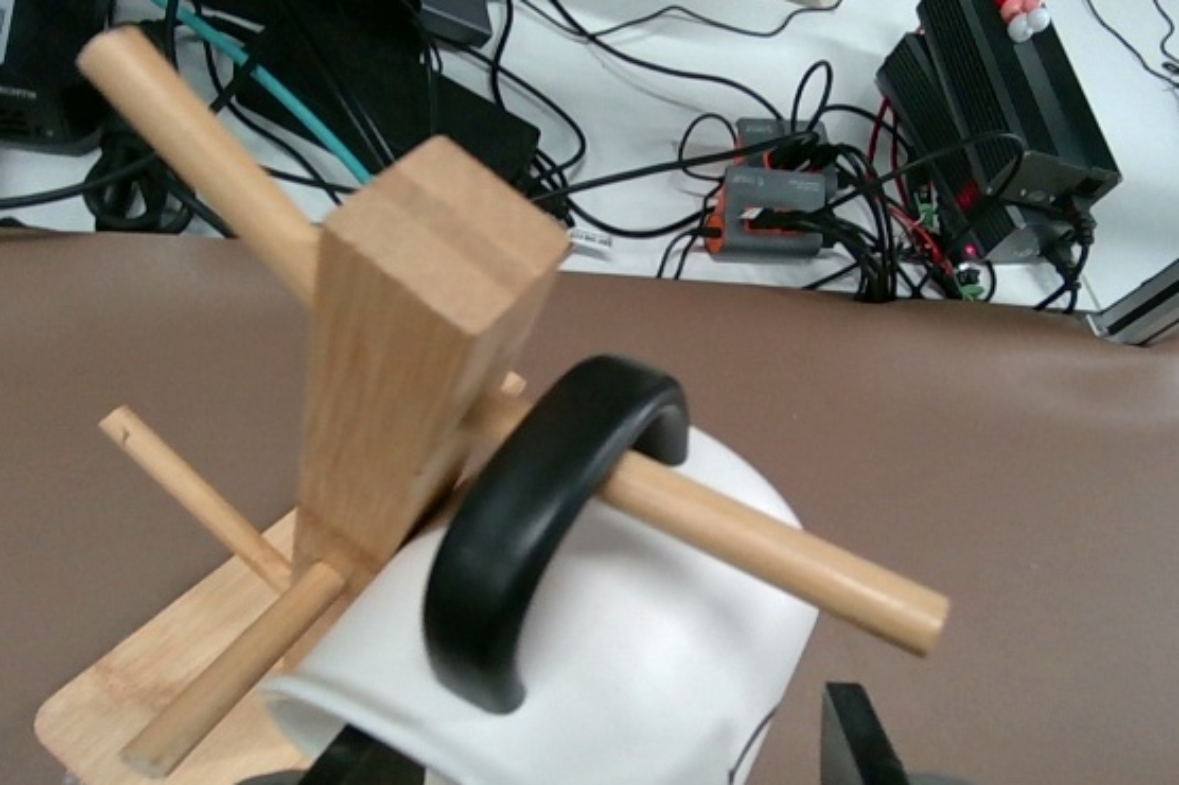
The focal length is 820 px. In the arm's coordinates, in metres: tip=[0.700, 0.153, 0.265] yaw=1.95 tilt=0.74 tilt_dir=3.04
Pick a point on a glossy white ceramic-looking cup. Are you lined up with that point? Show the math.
Glossy white ceramic-looking cup: at (603, 716)
Going straight down, the gripper lands at: (621, 737)
Offset right in the image ≈ -0.013 m
Offset up in the image ≈ -0.002 m
Image right, in the arm's axes = (cos(yaw), sin(yaw)) = (cos(1.95), sin(1.95)) = (-0.370, 0.929)
Image up, in the arm's axes = (-sin(yaw), cos(yaw)) = (-0.929, -0.370)
Move = offset right × image right + offset up × image up = -0.013 × (-0.370, 0.929) + (-0.002) × (-0.929, -0.370) = (0.007, -0.011) m
Target = tip + move = (0.700, 0.153) + (0.007, -0.011) = (0.707, 0.142) m
Distance to move = √(0.007² + (-0.011)²) = 0.013 m
Lined up (within 0.02 m)? 0.013 < 0.02, so yes
